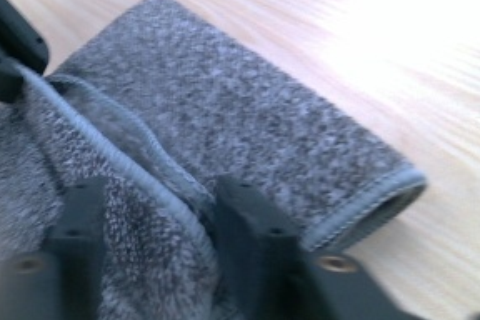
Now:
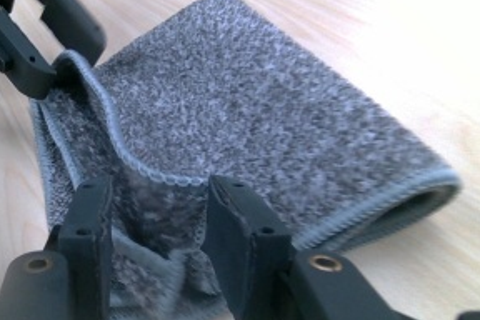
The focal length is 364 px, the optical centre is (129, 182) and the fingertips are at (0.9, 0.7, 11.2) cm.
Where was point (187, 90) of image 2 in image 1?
[132, 106]
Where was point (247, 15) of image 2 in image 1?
[185, 19]
